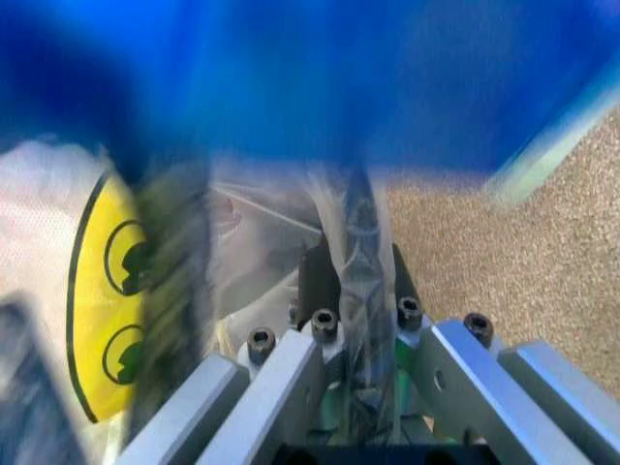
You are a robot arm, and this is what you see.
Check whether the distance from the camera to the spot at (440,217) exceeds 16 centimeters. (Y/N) Y
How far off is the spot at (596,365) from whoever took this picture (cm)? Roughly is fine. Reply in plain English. In this image, the depth of the spot at (596,365) is roughly 24 centimeters.
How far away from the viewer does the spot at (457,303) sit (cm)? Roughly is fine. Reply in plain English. Looking through the camera, the spot at (457,303) is about 29 centimeters away.
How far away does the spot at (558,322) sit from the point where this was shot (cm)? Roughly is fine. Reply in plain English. The distance from the camera to the spot at (558,322) is 25 centimeters.
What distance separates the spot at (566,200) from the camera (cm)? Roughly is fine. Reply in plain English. The picture puts the spot at (566,200) at a depth of 26 centimeters.
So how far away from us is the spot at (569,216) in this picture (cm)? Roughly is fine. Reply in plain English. From the lens, the spot at (569,216) is about 26 centimeters away.
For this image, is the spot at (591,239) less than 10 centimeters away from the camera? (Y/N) N
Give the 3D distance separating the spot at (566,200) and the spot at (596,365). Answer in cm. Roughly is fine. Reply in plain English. The real-world distance between the spot at (566,200) and the spot at (596,365) is approximately 10 centimeters.
